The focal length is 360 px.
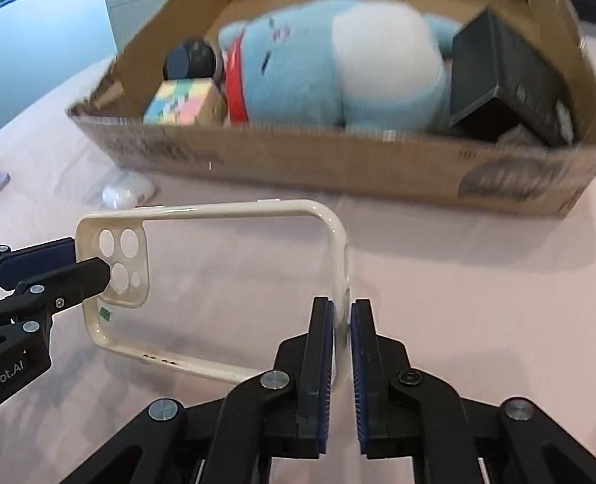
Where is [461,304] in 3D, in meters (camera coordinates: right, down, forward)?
(0.090, 0.037, 0.187)

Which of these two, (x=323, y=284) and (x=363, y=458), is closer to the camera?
(x=363, y=458)

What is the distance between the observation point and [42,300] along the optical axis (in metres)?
0.12

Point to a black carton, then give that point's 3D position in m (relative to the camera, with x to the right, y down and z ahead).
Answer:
(508, 83), at (0.120, -0.090, 0.167)

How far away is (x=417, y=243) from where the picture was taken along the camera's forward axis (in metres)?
0.22

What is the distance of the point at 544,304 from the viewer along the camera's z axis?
0.570 feet

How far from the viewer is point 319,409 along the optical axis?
2.83 inches

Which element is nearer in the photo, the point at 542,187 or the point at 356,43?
the point at 542,187

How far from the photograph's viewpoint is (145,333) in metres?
0.20

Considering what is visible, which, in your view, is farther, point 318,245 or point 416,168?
point 318,245

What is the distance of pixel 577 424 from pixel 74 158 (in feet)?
1.70

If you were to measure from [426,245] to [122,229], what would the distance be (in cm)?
17.9

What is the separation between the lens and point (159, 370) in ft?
0.61

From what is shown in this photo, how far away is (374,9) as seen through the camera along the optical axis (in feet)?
0.73

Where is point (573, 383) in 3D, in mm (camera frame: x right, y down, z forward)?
(140, 79, 138)

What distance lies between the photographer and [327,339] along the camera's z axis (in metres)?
0.10

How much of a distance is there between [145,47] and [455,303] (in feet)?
1.23

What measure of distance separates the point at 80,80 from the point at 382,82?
74.0cm

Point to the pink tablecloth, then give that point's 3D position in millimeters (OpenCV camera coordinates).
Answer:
[576, 318], at (159, 50, 162)
